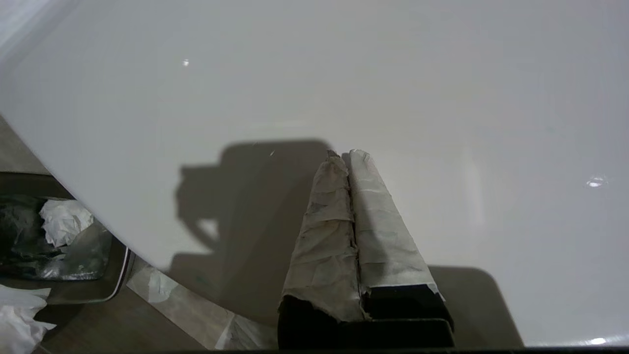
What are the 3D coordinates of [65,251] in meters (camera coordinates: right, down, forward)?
(-0.422, 0.115, 0.534)

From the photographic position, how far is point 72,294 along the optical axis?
1.504 ft

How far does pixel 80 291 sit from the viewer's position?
0.462 meters

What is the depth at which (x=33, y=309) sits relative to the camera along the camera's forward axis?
44.1 centimetres

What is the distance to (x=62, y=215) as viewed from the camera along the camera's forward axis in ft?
1.845

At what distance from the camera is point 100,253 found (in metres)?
0.505

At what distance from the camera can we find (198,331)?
780 mm

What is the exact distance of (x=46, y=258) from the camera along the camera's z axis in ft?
1.695

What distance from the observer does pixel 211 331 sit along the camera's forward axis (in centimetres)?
78.7

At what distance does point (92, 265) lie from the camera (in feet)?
1.606

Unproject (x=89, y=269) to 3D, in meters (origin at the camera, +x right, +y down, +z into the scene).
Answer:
(-0.345, 0.132, 0.484)

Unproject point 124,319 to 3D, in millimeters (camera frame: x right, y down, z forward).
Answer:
(-393, 283, 655)

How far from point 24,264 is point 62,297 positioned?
94 mm
